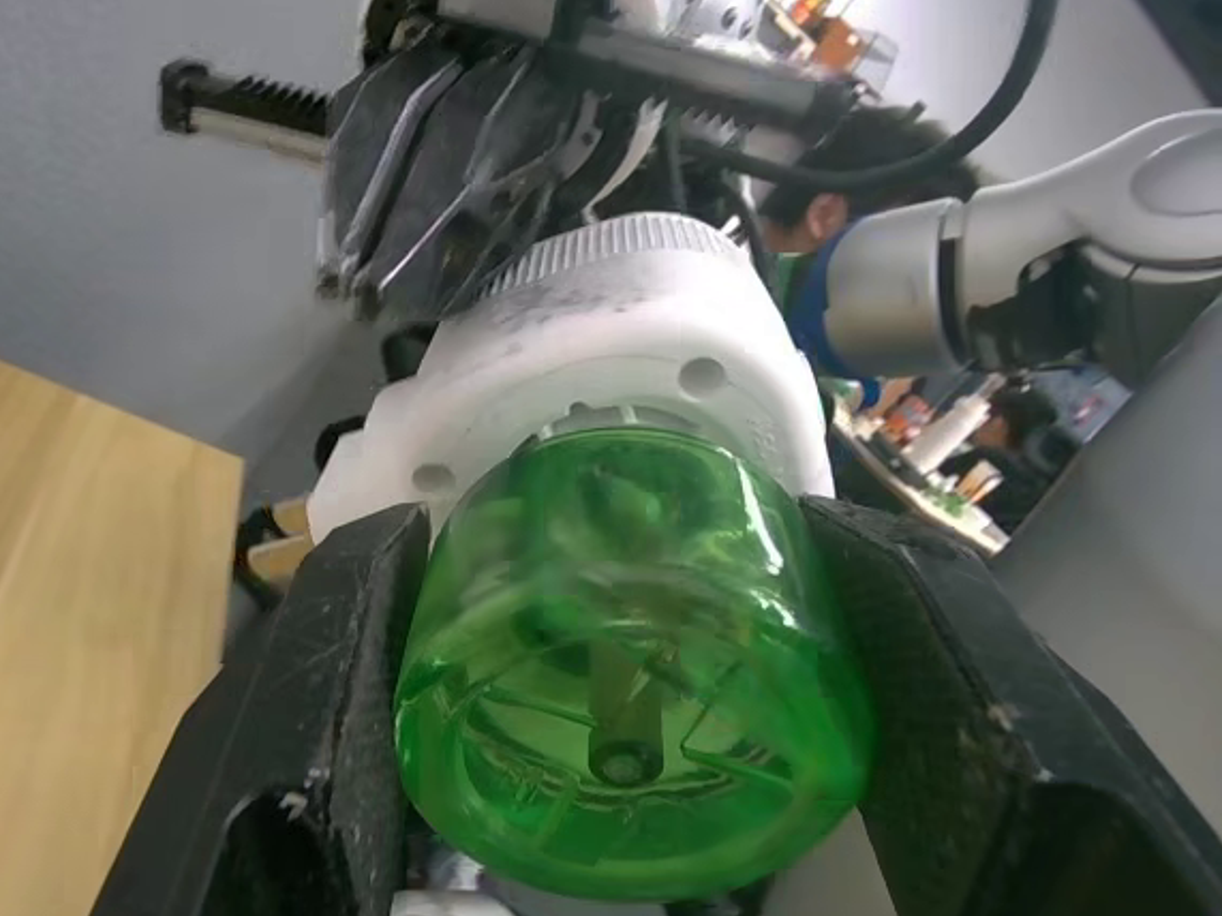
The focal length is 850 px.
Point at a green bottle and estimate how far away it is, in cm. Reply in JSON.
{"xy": [636, 724], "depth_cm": 7.7}
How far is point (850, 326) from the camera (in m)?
0.31
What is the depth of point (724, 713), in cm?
7.5
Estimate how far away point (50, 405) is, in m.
0.48
